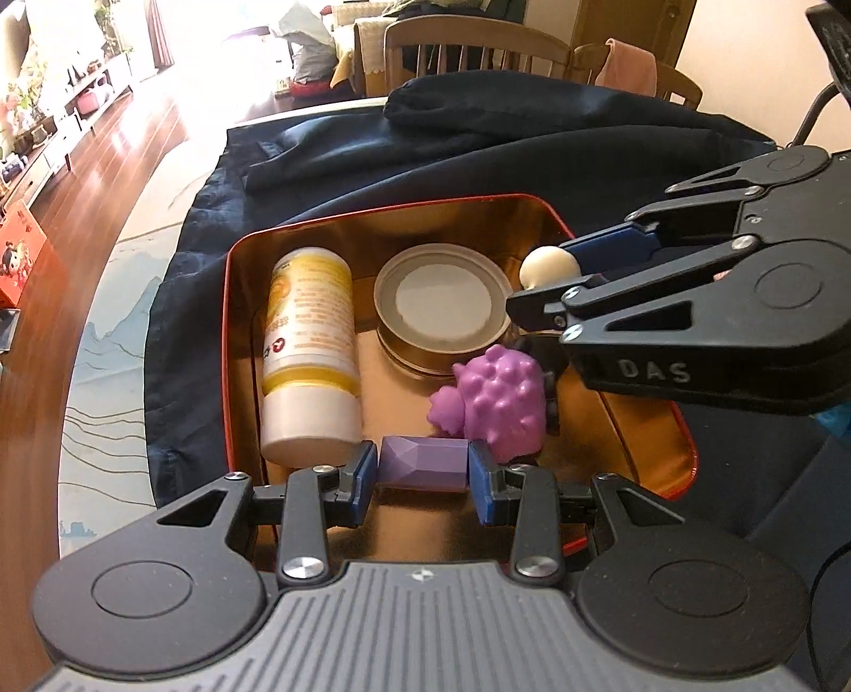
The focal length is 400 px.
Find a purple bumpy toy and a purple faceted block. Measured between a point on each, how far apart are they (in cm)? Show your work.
Purple bumpy toy: at (497, 407), depth ≈ 16.3 cm
Purple faceted block: at (422, 462), depth ≈ 14.5 cm
Offset across the image ≈ 3.6 cm
Depth offset = 16.3 - 14.5 = 1.8 cm
Straight-line distance = sqrt(offset across the image^2 + depth offset^2) = sqrt(3.6^2 + 1.8^2) = 4.0 cm
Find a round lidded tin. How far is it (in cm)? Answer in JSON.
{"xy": [444, 303], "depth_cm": 21.5}
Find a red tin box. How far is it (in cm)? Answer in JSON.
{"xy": [229, 297], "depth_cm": 17.0}
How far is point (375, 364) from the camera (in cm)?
21.6
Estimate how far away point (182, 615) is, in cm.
4.4
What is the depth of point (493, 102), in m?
0.346
